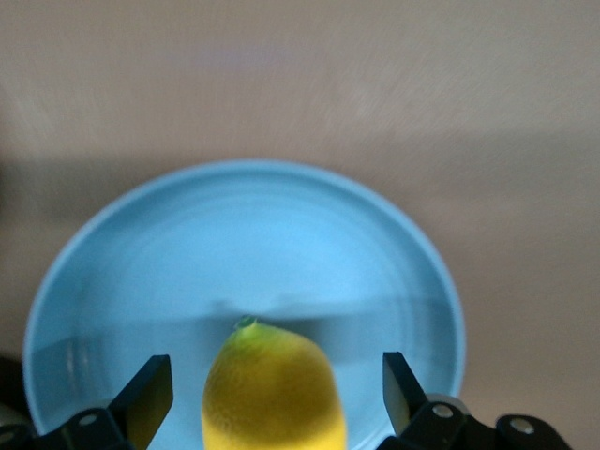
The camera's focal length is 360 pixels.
> Distance of point (339, 250) from the lens? Round it.
About 18 centimeters.
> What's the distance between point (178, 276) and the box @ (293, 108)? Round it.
No box visible.
> Where in the image do you see a lemon, and how far from the camera (in cm)?
(269, 390), 14 centimeters
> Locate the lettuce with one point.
No lettuce in this image.
> need distance the blue plate @ (281, 244) to point (483, 249)
Round it.
About 11 centimeters.
